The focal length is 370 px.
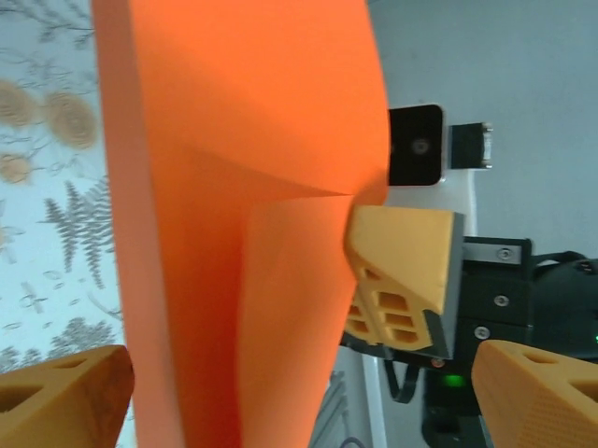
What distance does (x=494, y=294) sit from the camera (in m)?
0.157

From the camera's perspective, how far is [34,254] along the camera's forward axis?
0.222 meters

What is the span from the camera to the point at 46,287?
0.227 meters

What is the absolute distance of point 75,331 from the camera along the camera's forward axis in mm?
241

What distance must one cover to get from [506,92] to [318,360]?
27.11 inches

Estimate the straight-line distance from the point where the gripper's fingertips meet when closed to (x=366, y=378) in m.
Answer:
0.730

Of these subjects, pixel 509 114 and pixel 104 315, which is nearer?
pixel 104 315

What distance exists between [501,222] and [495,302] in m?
0.553

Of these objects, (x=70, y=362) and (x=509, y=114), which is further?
(x=509, y=114)

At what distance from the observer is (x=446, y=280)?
0.112m

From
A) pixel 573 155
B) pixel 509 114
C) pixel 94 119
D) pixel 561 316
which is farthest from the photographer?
pixel 509 114

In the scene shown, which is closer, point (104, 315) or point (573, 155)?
point (104, 315)

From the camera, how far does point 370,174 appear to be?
123mm

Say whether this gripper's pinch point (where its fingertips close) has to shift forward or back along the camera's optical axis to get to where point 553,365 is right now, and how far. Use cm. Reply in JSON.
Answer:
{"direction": "back", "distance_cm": 1.9}

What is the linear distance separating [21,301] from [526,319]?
0.262 m

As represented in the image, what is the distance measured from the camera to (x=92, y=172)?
0.873 feet

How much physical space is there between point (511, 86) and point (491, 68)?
0.047m

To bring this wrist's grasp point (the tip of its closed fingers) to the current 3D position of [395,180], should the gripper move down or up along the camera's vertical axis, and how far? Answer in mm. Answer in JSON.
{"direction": "up", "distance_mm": 58}

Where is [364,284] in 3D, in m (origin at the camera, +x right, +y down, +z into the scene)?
(0.022, 0.019, 0.117)

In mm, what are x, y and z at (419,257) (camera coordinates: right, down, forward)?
(38, 10, 112)

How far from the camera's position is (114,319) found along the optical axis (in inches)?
10.59

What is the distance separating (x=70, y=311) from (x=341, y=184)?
217 millimetres

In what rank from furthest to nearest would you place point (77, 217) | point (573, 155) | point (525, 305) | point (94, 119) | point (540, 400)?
1. point (573, 155)
2. point (94, 119)
3. point (77, 217)
4. point (525, 305)
5. point (540, 400)

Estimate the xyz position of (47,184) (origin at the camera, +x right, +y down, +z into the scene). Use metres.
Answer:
(-0.160, -0.026, 0.235)

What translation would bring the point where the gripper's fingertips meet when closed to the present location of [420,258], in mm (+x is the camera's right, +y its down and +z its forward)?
(36, -25, 18)

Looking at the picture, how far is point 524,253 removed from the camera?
0.163m

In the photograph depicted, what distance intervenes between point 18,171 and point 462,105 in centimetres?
66.3
